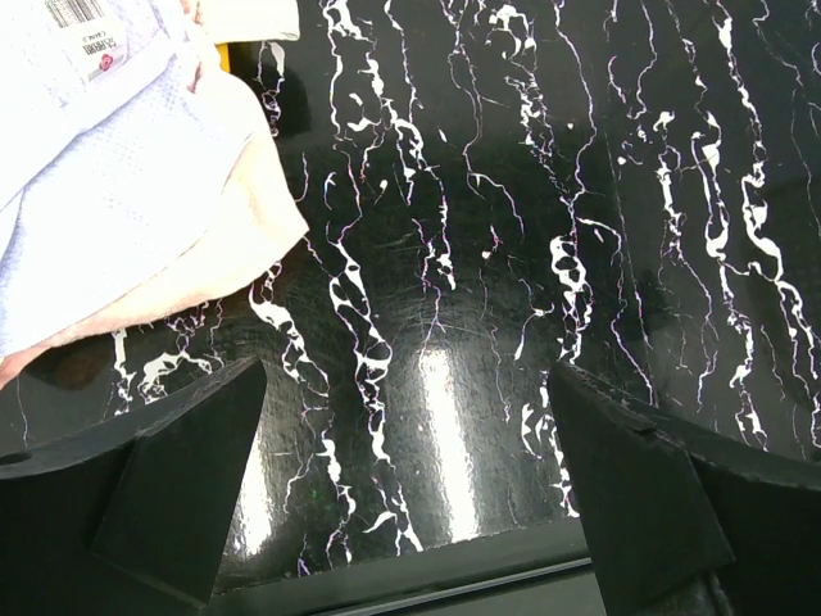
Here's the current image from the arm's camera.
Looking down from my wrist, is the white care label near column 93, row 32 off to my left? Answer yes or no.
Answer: Yes
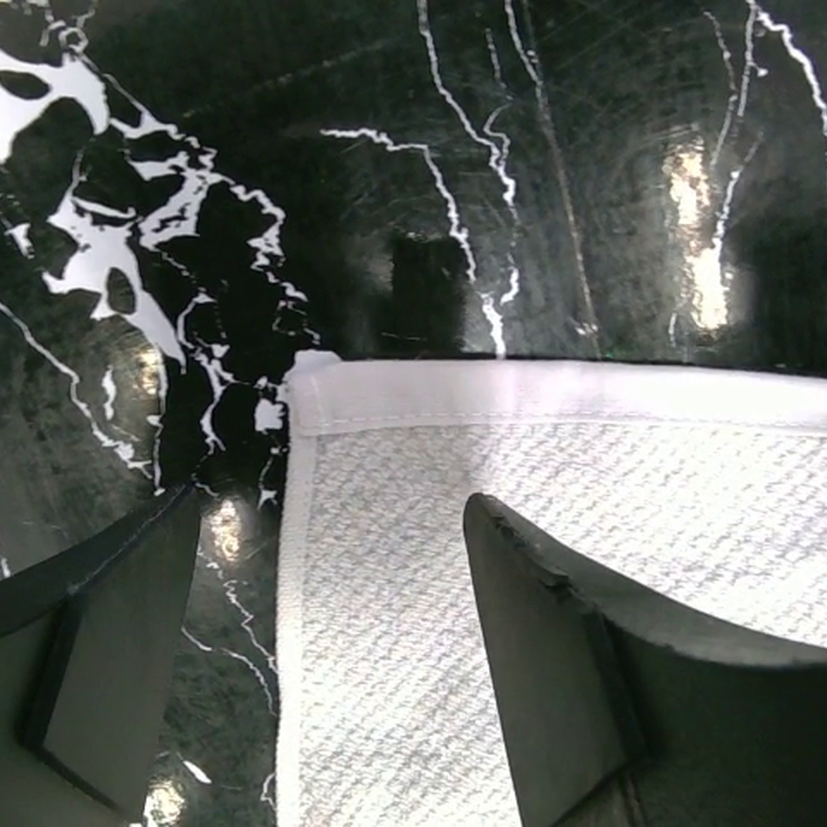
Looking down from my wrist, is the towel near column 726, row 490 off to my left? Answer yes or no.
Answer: No
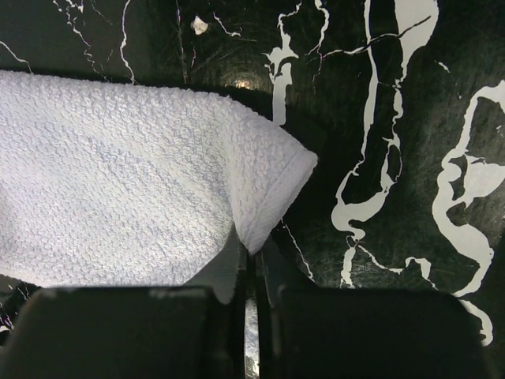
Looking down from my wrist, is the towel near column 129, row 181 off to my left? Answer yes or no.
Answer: Yes
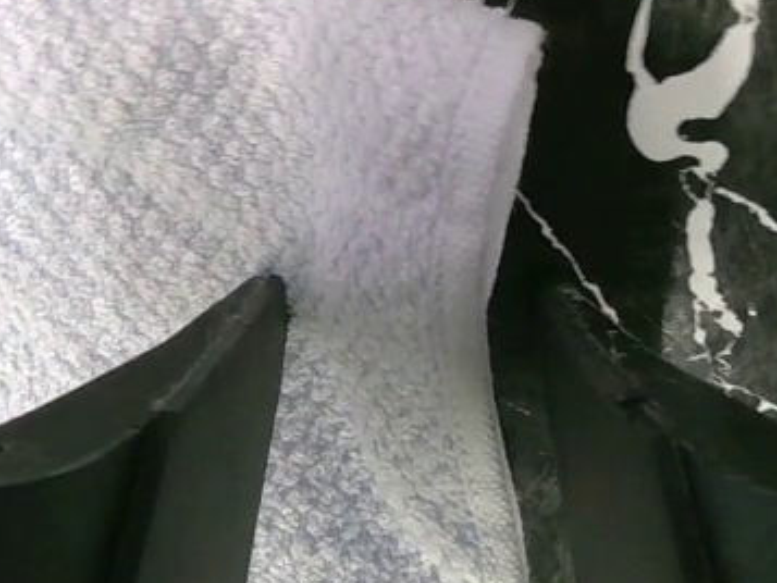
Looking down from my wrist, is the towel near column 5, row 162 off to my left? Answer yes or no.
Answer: Yes
